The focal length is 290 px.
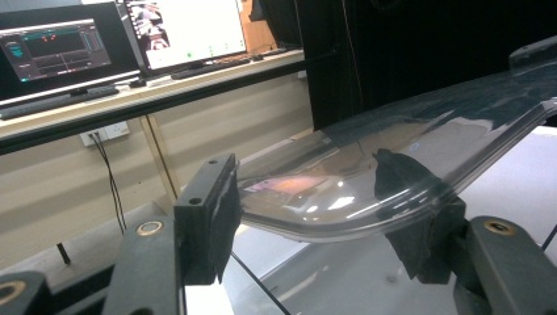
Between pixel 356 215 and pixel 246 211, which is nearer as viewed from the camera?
pixel 356 215

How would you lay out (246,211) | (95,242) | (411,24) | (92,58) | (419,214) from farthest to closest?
1. (95,242)
2. (92,58)
3. (411,24)
4. (246,211)
5. (419,214)

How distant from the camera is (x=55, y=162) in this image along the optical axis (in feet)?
3.529

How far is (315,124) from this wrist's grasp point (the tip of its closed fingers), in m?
1.331

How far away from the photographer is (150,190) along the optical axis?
52.67 inches

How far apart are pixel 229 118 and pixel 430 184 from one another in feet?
4.843

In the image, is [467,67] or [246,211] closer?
[246,211]

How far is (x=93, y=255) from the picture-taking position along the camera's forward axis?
4.665 ft

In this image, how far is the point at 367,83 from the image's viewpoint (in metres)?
1.392

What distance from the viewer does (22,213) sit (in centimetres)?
105.5

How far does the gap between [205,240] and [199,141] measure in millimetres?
1424

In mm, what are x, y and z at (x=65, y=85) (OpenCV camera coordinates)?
(-1007, -339, 1331)

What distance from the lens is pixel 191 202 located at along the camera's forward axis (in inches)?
2.95

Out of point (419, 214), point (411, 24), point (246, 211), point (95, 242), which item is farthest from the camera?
point (95, 242)

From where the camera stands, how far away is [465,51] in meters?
1.091

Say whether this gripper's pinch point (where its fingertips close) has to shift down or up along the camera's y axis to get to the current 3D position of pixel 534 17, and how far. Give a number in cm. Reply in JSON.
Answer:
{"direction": "up", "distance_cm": 46.1}

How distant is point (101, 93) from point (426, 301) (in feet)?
4.964

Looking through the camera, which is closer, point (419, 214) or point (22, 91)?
point (419, 214)

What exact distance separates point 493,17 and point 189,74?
1317 mm

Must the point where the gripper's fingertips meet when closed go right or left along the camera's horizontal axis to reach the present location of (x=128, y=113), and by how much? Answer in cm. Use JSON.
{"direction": "left", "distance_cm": 47.6}

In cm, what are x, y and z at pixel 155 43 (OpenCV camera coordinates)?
(-64.3, -59.4, 147.8)

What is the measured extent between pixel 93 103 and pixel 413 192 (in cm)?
132.8

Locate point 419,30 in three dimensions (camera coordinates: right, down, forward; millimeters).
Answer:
(593, -536, 1194)

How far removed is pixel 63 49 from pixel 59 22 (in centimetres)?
11.0

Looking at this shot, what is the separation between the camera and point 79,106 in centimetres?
108.4

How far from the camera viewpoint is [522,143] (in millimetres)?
395

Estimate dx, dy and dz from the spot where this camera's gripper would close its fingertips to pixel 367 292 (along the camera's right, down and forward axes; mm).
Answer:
(60, 99, 112)
